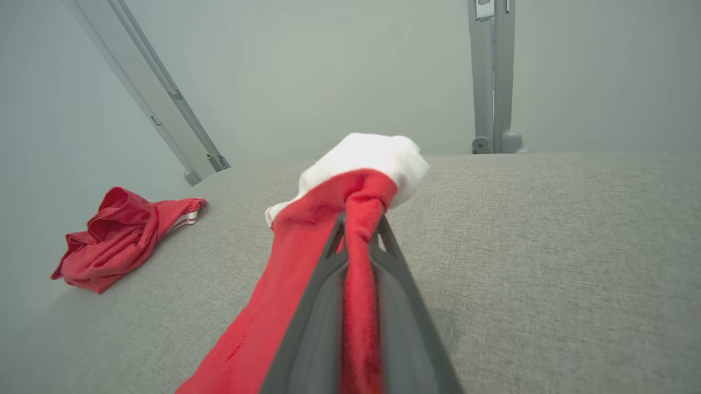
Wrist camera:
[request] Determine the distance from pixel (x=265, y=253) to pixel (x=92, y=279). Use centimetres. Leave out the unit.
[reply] 24.4
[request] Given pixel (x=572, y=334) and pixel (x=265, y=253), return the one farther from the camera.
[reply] pixel (x=265, y=253)
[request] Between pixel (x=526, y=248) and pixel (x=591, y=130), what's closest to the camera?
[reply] pixel (x=526, y=248)
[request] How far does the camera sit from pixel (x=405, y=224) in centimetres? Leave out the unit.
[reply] 24.3
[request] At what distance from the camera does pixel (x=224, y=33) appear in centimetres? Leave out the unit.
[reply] 67.7
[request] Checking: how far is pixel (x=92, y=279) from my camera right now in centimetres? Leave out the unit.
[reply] 32.4
